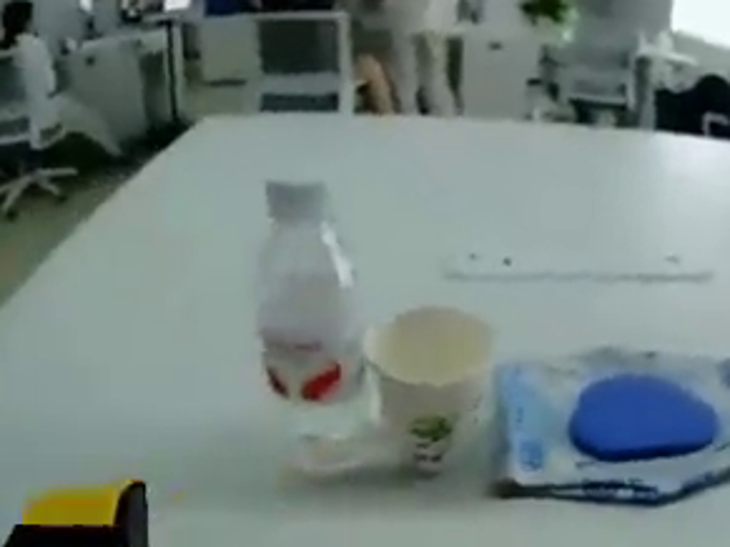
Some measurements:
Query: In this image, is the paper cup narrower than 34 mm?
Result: No.
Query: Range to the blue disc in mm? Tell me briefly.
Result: Roughly 330 mm from the viewpoint.
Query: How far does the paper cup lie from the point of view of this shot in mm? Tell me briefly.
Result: 289 mm or so.
